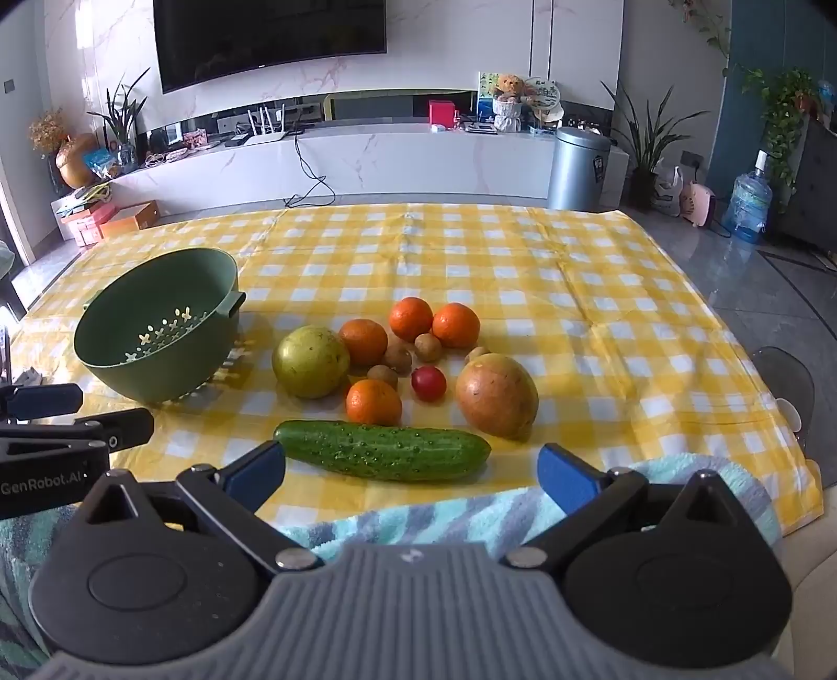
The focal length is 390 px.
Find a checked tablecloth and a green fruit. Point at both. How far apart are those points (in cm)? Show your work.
Checked tablecloth: pixel (523, 251), depth: about 53.0 cm
Green fruit: pixel (310, 361), depth: about 30.3 cm
Offset in the image plane: about 28.1 cm
Depth offset = 53.0 - 30.3 = 22.7 cm
Total distance = sqrt(offset in the image plane^2 + depth offset^2) = sqrt(28.1^2 + 22.7^2) = 36.1 cm
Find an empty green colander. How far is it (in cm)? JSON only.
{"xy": [157, 325], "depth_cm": 40.8}
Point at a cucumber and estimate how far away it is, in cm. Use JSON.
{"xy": [385, 450], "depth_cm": 26.3}
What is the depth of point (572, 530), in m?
0.064
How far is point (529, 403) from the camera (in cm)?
28.2
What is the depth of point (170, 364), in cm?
28.5
